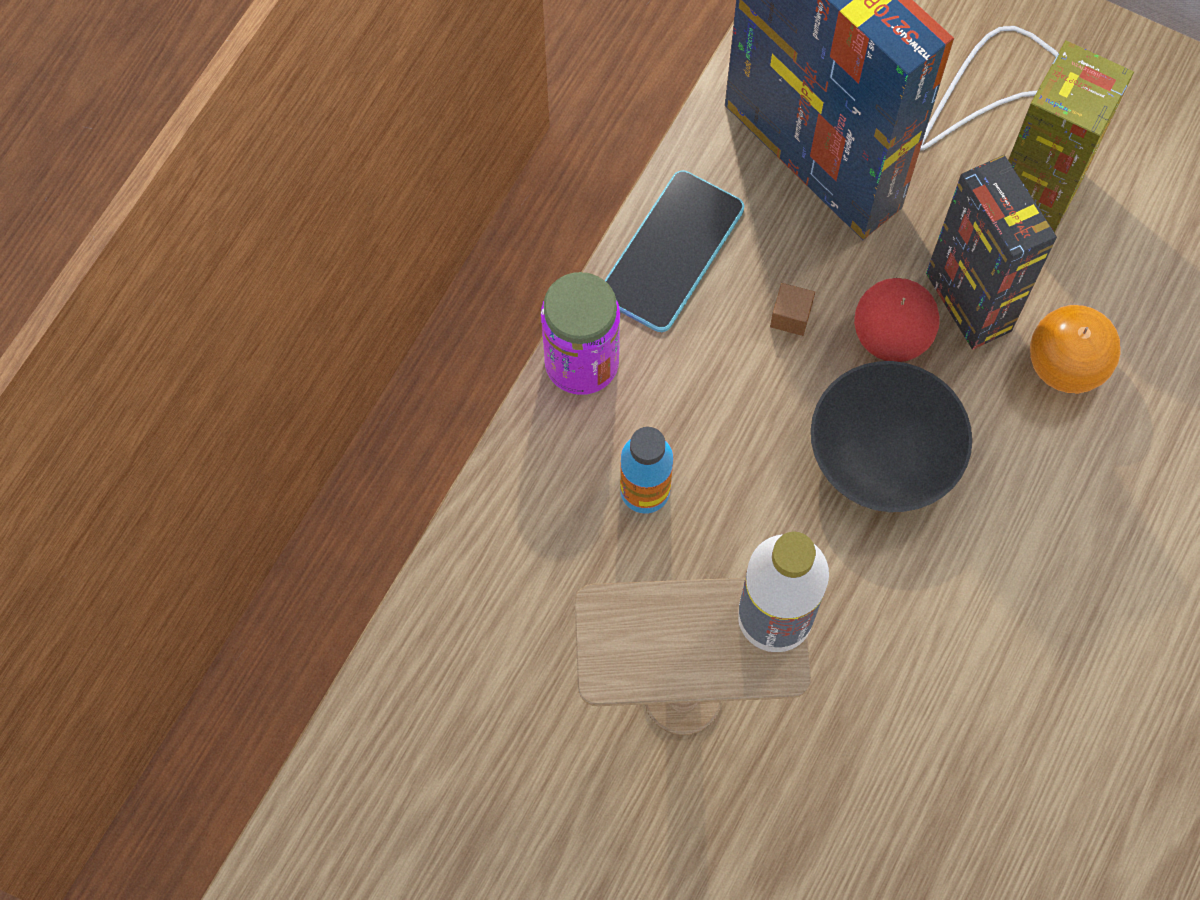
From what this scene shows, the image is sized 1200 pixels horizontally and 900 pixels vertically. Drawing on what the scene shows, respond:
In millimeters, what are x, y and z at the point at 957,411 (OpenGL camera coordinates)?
(320, 34, -1746)

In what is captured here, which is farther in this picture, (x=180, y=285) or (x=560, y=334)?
(x=180, y=285)

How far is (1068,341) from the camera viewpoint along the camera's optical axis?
1733 millimetres

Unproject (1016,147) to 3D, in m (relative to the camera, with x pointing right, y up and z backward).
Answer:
(0.374, 0.272, -1.756)

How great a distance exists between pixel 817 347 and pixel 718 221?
15.5 centimetres

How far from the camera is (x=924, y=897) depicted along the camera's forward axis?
1635mm

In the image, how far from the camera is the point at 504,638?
1.714m

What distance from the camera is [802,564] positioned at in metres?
1.361

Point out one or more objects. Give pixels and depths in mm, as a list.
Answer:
- box (1066, 126): 1688 mm
- bottle (782, 592): 1388 mm

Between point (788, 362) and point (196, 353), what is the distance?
24.74 inches

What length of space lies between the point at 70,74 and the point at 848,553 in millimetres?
1630

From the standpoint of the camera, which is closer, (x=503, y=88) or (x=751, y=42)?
(x=751, y=42)

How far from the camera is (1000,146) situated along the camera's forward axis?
188.3cm

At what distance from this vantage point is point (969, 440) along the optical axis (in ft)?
5.674

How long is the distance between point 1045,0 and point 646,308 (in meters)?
0.524

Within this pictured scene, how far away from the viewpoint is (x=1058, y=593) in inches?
67.98

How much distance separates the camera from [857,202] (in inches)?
70.95

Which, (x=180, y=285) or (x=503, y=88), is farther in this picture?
(x=503, y=88)
